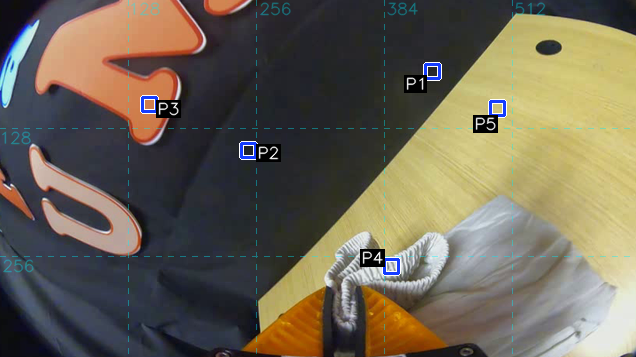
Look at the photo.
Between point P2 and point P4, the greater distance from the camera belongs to point P2.
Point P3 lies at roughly 27 centimetres from the camera.
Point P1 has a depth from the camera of 33 centimetres.
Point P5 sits 24 centimetres from the camera.
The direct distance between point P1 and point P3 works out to 43 centimetres.
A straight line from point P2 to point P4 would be 28 centimetres long.
